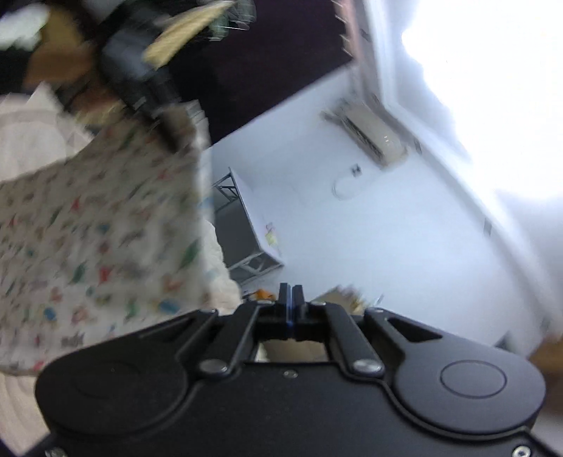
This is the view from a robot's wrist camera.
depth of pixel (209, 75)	181.8 centimetres.
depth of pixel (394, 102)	249.3 centimetres.
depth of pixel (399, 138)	252.8 centimetres.
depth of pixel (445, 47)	105.1 centimetres.
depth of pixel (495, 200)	172.5 centimetres.
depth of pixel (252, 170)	300.0 centimetres.
